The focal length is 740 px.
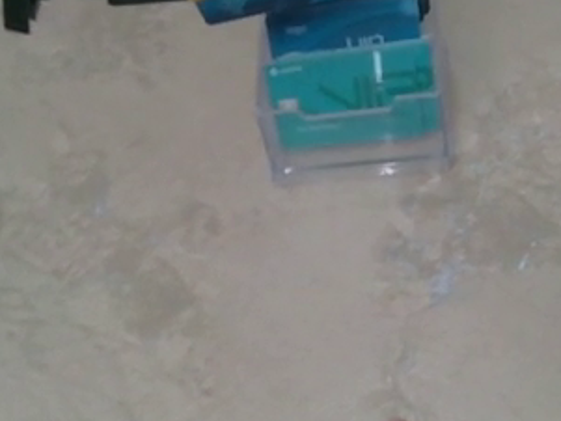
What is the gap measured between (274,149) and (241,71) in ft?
0.282

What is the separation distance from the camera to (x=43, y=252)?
46.6 centimetres

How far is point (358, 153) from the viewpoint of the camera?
431 millimetres

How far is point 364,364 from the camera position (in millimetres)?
367

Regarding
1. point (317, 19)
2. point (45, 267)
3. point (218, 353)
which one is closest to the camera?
point (218, 353)

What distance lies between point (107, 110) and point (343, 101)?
0.607ft

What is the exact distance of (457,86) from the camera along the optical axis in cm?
44.2

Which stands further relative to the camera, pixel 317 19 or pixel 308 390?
pixel 317 19

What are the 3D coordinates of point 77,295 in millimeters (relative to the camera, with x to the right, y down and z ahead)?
(-120, 50, 441)

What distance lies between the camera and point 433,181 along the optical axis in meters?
0.411

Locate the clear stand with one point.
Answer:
(355,151)

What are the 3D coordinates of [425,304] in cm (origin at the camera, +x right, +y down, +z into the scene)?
(7.5, 4.8, 37.5)

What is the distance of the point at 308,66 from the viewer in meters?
0.413

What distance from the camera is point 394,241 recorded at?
0.399 metres

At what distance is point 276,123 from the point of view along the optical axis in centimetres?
43.1

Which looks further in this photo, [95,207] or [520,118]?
[95,207]

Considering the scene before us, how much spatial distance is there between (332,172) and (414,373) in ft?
0.437

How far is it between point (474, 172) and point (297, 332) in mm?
133

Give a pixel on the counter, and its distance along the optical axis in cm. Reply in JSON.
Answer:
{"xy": [101, 308], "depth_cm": 43.1}
